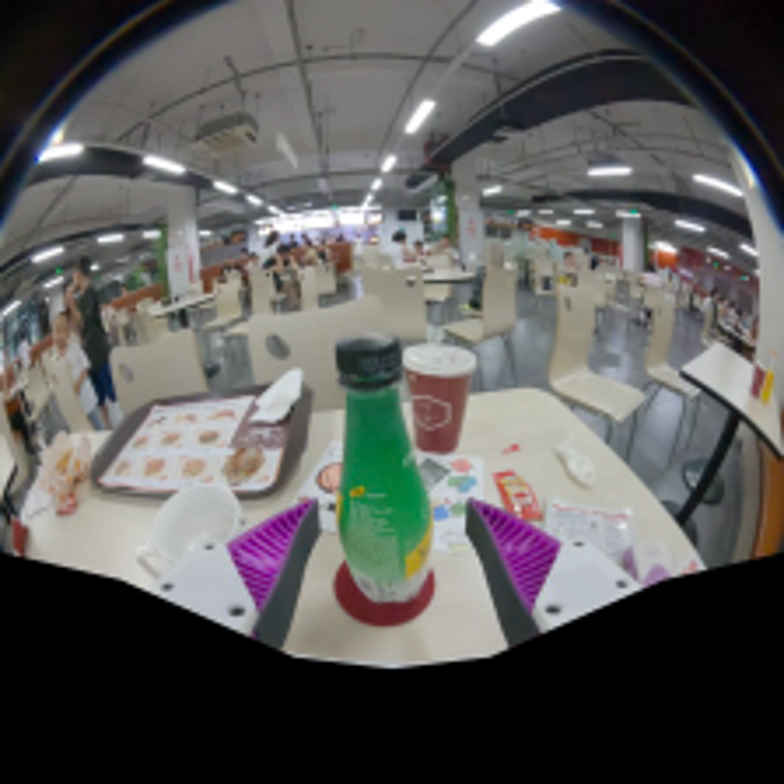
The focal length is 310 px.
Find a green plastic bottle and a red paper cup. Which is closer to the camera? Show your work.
Green plastic bottle: pixel (379, 491), depth ≈ 13.0 cm
Red paper cup: pixel (439, 393), depth ≈ 35.0 cm
Compare the depths: 13.0 < 35.0
Closer to the camera: green plastic bottle
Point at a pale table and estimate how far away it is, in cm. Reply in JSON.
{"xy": [526, 439], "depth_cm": 41.3}
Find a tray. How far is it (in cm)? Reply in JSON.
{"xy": [194, 446], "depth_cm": 40.4}
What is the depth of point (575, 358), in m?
1.26
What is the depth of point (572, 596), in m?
0.06
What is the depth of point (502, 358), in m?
2.62
